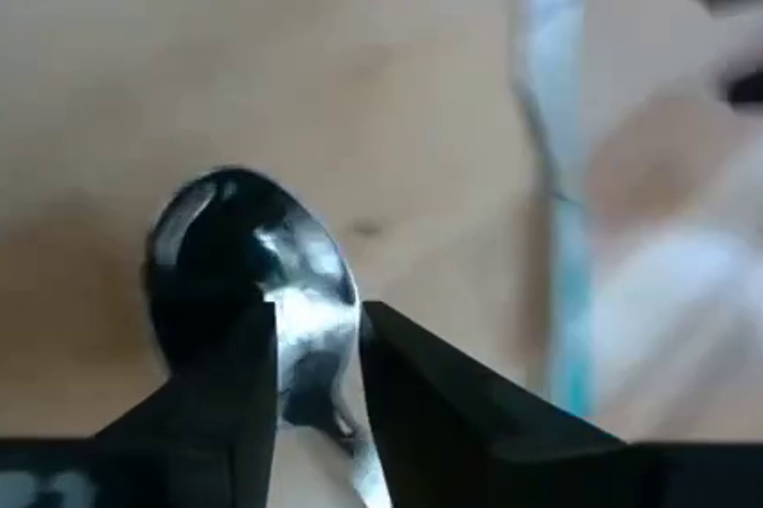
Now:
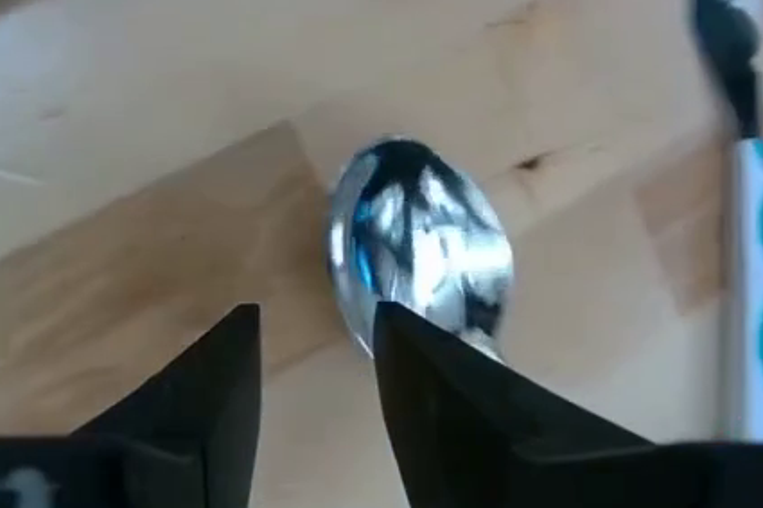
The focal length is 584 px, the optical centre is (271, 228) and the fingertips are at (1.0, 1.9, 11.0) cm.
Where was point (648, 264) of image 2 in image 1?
[476, 326]
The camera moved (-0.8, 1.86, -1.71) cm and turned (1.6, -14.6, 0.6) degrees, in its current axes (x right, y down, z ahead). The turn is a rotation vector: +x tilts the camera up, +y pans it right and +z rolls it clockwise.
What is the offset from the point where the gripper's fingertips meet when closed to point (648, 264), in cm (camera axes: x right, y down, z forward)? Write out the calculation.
In image 1: (476, 326)
Lens distortion: small
Corrected for the turn = (476, 326) rotated by (-1.6, 14.6, -0.6) degrees = (667, 354)
Parallax in y = 354 - 264 = 90 px
Pixels from centre = 354 - 228 = 126 px
Depth = (focal length * move down - pixels from centre * move ahead) / parallax = (584 * 1.86 - 126 * (-1.71)) / 90 = (1086.24 - (-215.46)) / 90 = 1301.7 / 90 = 14.5 cm
Right of the camera = (x - centre x) * depth / focal length = (648 - 271) * 14.5 / 584 = 9.4 cm
Down from the camera = (y - centre y) * depth / focal length = (264 - 228) * 14.5 / 584 = 0.9 cm
From the fingertips = (right, down, depth) - fingertips = (9.4, 0.9, 14.5) - (1.0, 1.9, 11.0) = (8.4, -1.0, 3.5) cm
Would closing now pinch that exact spot? no
